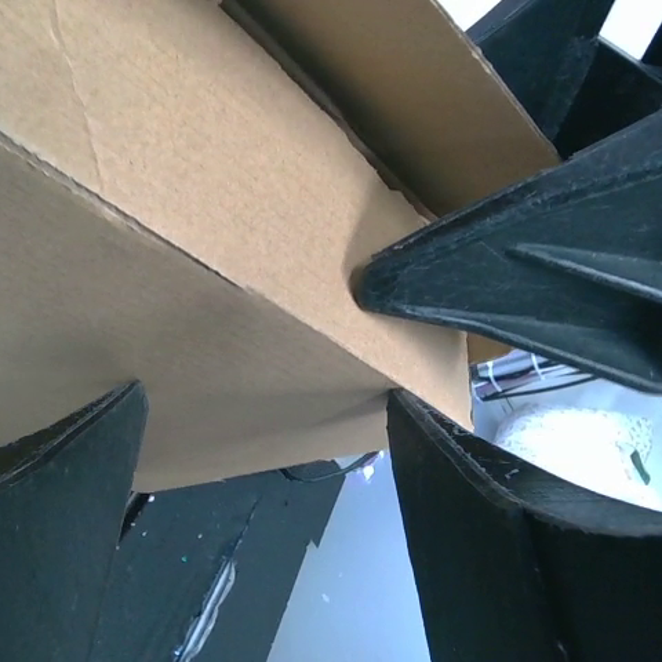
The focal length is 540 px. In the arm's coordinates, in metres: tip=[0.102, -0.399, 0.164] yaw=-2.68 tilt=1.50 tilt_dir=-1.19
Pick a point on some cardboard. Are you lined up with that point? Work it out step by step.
Cardboard: pixel (98, 193)
Where the gripper would land if it went straight down: (193, 425)
Offset right in the picture ≈ -0.072 m
Offset up in the picture ≈ -0.001 m
Picture right, in the arm's axes = (cos(yaw), sin(yaw)) = (cos(-2.68), sin(-2.68)) = (-0.895, -0.445)
Picture up, in the arm's axes = (-sin(yaw), cos(yaw)) = (0.445, -0.895)
Move = offset right · picture right + offset up · picture up = -0.072 · (-0.895, -0.445) + (-0.001) · (0.445, -0.895) = (0.064, 0.033) m
New position = tip + move = (0.102, -0.399) + (0.064, 0.033) = (0.166, -0.366) m
Distance to move = √(0.064² + 0.033²) = 0.072 m
Lined up (within 0.02 m)? 0.072 ≥ 0.02, so no
